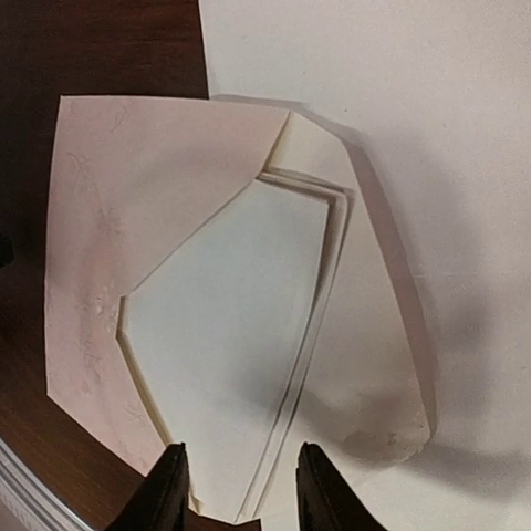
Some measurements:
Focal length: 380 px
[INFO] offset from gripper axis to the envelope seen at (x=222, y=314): left by 0.2in / up by 0.9in
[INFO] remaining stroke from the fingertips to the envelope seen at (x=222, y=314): 1.6in
